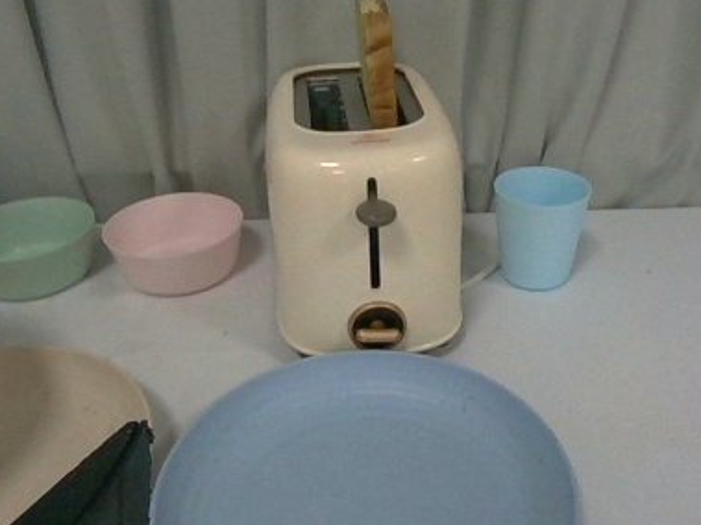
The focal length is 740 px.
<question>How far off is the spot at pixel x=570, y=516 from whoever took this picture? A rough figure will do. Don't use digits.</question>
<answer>Three hundred seventy-nine millimetres</answer>
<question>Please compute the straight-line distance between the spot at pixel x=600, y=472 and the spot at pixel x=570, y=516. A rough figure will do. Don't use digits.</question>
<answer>Sixty-two millimetres</answer>
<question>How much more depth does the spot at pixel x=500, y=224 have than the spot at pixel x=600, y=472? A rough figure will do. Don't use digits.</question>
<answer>One hundred sixty-eight millimetres</answer>
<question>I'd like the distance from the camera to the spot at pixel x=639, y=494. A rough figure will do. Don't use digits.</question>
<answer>Four hundred fifteen millimetres</answer>
